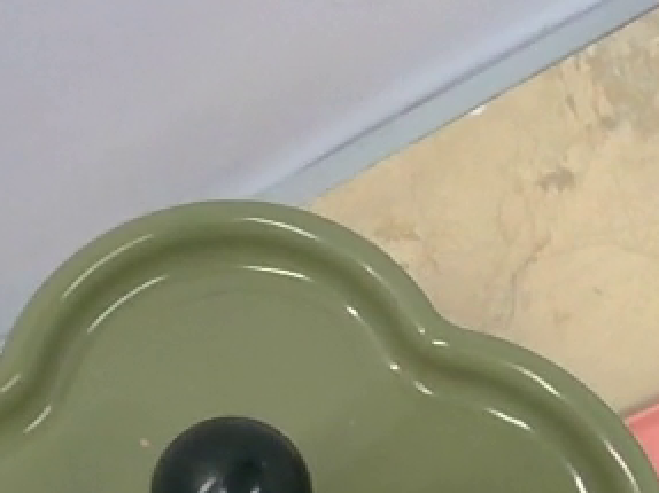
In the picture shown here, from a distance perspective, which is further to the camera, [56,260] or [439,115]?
[439,115]

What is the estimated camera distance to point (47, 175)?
0.499 m

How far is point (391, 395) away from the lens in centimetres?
25.6

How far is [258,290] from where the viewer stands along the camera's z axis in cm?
27.1

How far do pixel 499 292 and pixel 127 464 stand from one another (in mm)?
345

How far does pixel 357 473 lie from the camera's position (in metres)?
0.244

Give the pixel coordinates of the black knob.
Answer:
(233,491)

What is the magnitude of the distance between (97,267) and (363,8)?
0.339 metres

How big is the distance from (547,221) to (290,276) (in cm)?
34.0

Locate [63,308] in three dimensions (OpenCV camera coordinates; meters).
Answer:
(-0.069, 0.016, 0.256)

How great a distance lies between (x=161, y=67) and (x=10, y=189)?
0.314 feet

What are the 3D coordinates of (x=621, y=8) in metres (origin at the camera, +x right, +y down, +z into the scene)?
(0.194, -0.157, 0.685)

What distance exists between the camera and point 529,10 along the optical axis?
26.02 inches

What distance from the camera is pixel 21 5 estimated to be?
0.426m

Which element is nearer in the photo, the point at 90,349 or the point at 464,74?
the point at 90,349

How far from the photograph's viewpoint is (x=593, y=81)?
2.099 feet

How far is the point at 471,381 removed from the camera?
9.99 inches

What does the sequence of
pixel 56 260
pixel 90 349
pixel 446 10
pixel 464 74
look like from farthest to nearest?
pixel 464 74 > pixel 446 10 > pixel 56 260 > pixel 90 349
